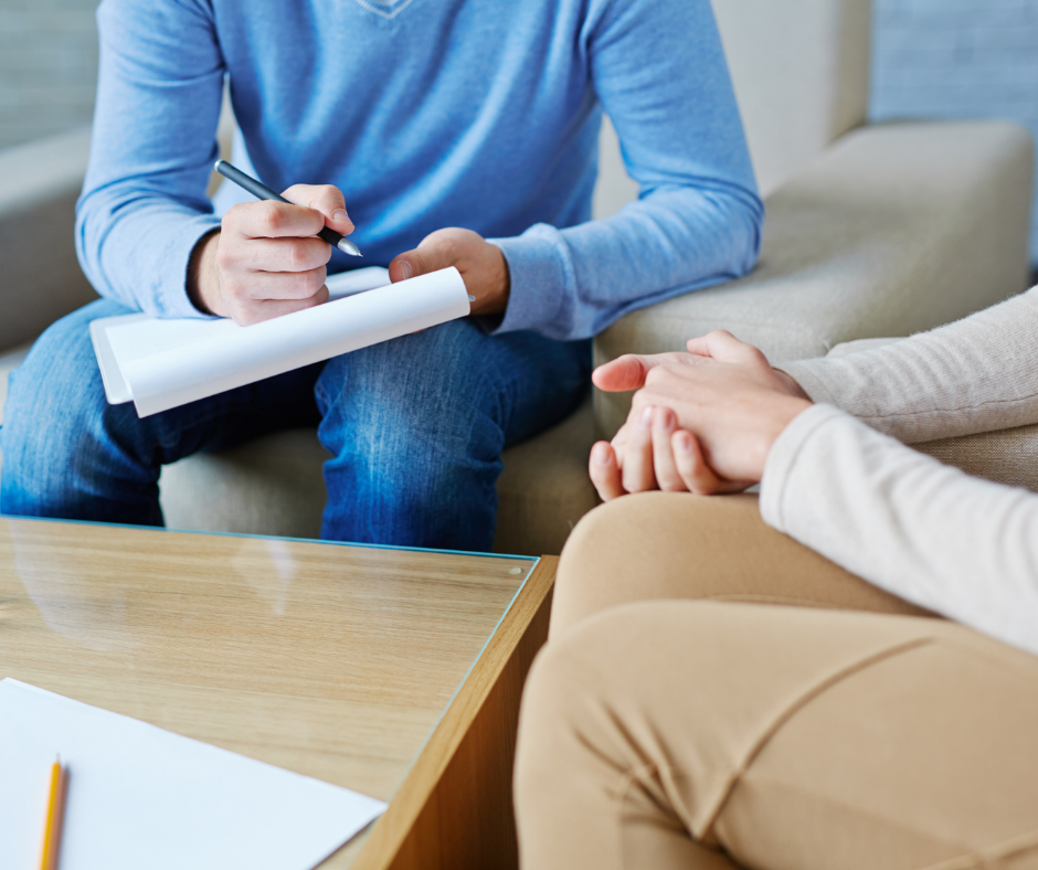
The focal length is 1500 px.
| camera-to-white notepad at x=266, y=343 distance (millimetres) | 971 |
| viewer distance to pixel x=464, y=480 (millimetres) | 1139 |
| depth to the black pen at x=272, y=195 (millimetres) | 1109 |
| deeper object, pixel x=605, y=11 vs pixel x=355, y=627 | pixel x=605, y=11 |
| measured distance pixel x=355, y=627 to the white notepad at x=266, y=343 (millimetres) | 192 |
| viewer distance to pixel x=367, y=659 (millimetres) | 933 |
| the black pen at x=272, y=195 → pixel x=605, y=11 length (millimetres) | 334 |
